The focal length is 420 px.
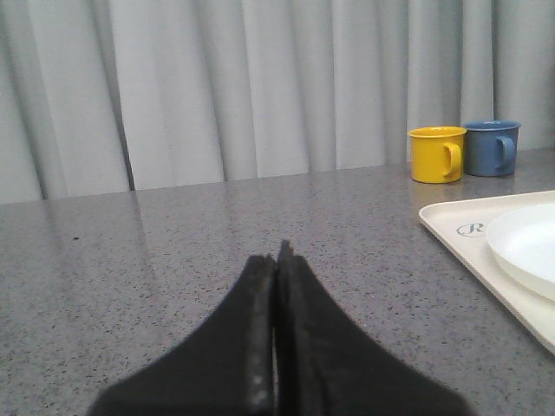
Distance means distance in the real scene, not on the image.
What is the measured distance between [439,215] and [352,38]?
0.334 meters

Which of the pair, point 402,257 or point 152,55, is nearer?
point 402,257

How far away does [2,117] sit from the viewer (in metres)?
0.669

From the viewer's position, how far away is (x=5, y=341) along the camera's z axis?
0.322 m

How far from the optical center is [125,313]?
34.2cm

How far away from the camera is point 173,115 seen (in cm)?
68.5

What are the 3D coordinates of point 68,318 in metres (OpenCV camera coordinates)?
(-0.169, 0.104, 0.344)

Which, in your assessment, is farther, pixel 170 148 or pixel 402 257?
pixel 170 148

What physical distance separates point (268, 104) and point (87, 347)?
0.473 meters

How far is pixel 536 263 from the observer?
13.38 inches

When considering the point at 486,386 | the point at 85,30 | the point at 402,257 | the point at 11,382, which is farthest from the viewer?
the point at 85,30

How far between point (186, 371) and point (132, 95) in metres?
0.668

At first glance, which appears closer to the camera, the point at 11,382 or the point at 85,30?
the point at 11,382

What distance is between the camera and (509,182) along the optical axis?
564 mm

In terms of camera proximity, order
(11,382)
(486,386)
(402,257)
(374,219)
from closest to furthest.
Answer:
(486,386), (11,382), (402,257), (374,219)

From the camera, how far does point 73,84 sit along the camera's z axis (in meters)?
0.661

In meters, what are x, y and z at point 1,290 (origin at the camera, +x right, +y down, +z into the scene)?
(-0.263, 0.097, 0.407)

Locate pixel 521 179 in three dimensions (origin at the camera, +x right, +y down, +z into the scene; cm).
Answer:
(32.4, -1.2, 57.1)

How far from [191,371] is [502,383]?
0.226 metres

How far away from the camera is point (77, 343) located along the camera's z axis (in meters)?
0.308

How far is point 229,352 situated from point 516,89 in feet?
2.519

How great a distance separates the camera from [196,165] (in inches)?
27.99

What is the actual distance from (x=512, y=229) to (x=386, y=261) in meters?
0.120
